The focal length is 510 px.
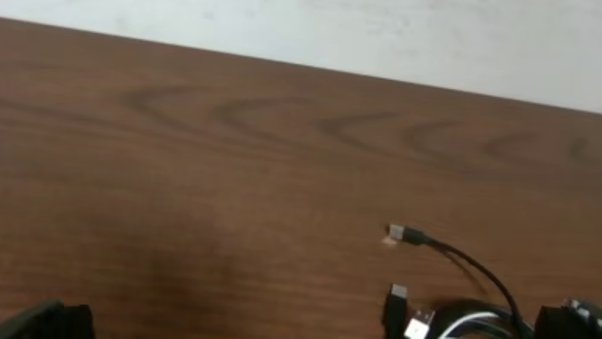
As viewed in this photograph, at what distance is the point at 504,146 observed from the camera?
23.50 inches

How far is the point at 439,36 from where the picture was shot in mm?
590

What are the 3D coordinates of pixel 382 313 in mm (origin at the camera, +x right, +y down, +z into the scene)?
(65, 113, 404)

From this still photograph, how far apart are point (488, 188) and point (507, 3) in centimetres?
21.4

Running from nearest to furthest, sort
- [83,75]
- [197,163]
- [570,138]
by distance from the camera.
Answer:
[197,163], [83,75], [570,138]

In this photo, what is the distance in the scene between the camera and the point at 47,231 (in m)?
0.38

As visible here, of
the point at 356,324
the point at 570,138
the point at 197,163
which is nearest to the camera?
the point at 356,324

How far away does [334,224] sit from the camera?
0.45 meters

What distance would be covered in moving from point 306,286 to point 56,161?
227 mm

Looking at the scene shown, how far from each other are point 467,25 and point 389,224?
270mm

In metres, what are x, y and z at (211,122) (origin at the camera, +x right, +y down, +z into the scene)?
(-0.087, -0.046, 0.495)

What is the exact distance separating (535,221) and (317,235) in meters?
0.25

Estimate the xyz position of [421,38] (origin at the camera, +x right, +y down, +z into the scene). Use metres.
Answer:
(0.143, -0.154, 0.587)

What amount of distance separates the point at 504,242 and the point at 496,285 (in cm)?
8.8

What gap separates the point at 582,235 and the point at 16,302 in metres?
0.52

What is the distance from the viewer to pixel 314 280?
1.336ft

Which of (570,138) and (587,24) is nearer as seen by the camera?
(587,24)

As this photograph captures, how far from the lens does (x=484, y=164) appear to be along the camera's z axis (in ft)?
1.85

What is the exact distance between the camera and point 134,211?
16.03 inches

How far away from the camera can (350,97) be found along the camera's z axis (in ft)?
1.91

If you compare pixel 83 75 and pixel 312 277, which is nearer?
pixel 312 277

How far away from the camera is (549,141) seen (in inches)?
24.82

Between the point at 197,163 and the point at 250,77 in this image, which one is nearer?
the point at 197,163
